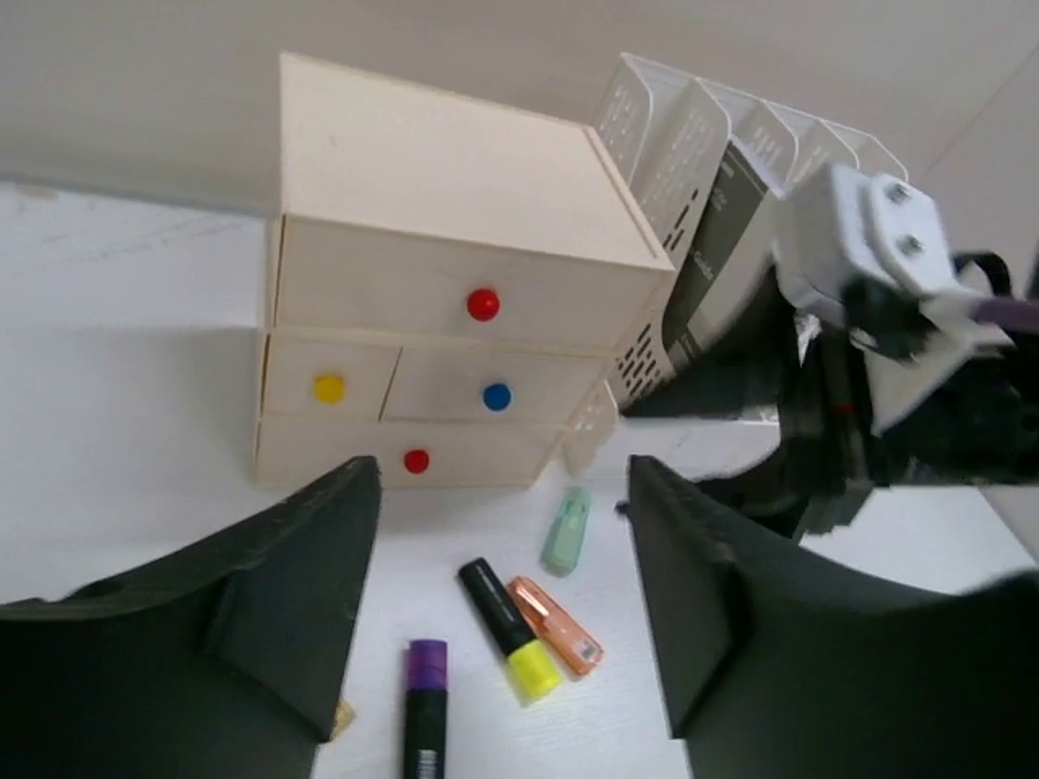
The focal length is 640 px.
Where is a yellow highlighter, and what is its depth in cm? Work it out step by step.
Pixel: (531, 666)
Edge pixels: (470, 561), (546, 691)
Size in pixels = sqrt((546 - 470)**2 + (691 - 561)**2) = 151 px
Physical size ~ 10.4 cm
Distance = focal length * physical size / size in pixels = 640 * 10.4 / 151 = 44.1 cm
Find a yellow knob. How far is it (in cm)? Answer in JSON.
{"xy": [330, 388], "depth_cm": 39.0}
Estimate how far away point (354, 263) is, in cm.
32.7
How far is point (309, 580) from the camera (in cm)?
10.4
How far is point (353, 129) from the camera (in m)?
0.366
